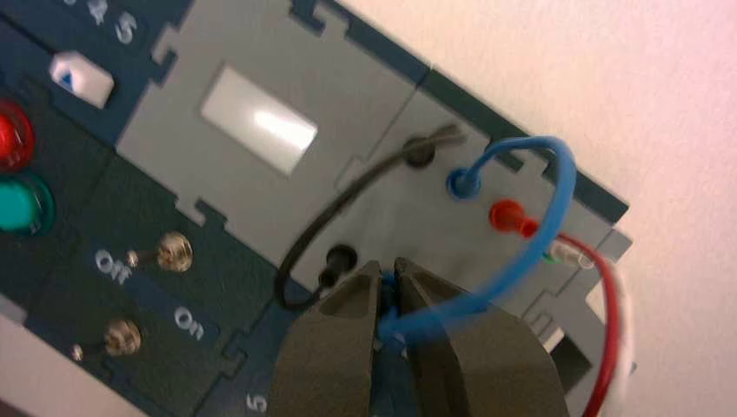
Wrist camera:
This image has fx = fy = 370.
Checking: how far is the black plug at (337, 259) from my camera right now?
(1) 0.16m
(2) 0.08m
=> 1
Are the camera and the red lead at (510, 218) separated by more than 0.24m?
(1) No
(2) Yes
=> 1
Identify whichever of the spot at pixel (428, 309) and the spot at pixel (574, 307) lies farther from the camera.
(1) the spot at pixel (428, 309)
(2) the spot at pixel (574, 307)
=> 2
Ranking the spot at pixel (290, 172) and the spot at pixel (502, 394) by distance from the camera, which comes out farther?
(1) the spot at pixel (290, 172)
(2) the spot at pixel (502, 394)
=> 1
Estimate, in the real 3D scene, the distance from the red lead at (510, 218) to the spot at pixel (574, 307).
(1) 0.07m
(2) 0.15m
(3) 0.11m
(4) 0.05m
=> 4
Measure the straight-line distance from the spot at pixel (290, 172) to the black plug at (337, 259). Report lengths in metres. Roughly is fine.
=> 0.04m
